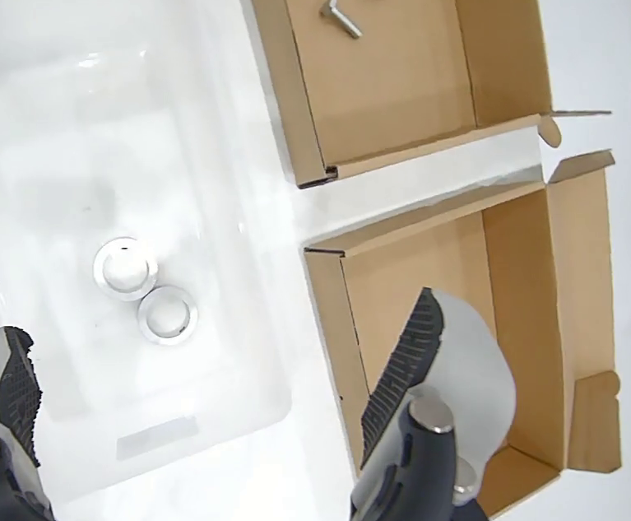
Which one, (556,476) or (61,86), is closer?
(61,86)

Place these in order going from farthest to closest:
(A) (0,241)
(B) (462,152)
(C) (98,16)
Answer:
(B) (462,152) > (C) (98,16) > (A) (0,241)

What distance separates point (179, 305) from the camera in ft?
1.038

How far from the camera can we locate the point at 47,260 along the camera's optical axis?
272 millimetres

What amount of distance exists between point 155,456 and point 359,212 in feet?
0.897

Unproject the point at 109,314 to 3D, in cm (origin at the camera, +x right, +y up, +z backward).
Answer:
(-16.9, -4.3, -29.5)

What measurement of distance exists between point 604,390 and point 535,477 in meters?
0.217

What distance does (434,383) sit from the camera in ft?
0.283

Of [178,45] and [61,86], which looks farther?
[178,45]

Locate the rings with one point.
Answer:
(145,292)

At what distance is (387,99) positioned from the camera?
15.44 inches

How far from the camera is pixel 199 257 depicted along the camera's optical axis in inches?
12.83

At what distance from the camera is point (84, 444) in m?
0.290

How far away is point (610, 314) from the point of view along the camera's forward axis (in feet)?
2.016

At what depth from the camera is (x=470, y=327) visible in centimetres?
9.6

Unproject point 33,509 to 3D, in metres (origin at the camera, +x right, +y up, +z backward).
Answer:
(-0.050, -0.045, -0.057)

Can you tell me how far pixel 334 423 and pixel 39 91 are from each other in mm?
389

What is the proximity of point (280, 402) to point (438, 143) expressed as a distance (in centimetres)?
23.5
